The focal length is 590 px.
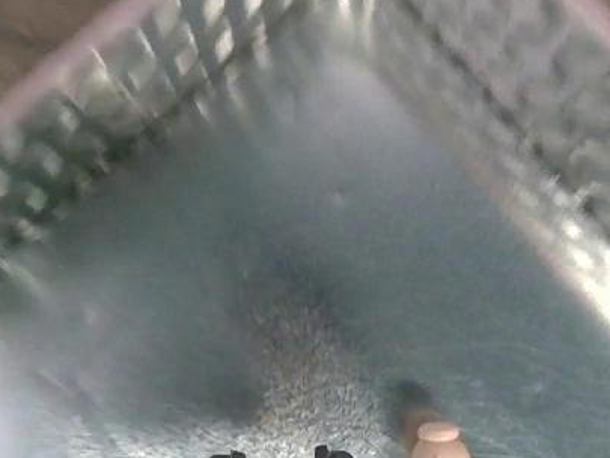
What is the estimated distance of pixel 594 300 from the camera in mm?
138

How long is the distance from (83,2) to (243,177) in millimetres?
61

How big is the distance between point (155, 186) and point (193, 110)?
20 millimetres

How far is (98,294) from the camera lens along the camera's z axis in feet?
0.442

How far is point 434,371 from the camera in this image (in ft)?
0.443

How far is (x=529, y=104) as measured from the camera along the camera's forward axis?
12.9cm

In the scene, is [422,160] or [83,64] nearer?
[83,64]

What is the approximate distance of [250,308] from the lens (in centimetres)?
13.6

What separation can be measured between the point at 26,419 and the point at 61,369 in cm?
1.4

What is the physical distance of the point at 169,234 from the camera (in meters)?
0.137

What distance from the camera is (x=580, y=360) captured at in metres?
0.136

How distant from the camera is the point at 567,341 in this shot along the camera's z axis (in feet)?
0.447

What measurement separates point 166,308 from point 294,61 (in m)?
0.066

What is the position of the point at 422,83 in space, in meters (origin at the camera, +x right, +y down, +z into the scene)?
(0.028, -0.034, 0.144)

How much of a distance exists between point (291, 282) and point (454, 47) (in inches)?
2.55

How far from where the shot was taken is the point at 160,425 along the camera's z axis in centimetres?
13.1

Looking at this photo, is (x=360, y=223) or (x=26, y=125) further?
(x=360, y=223)

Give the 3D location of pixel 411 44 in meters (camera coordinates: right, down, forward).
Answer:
(0.025, -0.044, 0.145)

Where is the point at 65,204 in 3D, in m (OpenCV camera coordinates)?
(-0.056, -0.006, 0.136)

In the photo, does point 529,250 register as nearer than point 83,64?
No

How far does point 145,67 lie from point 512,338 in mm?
99
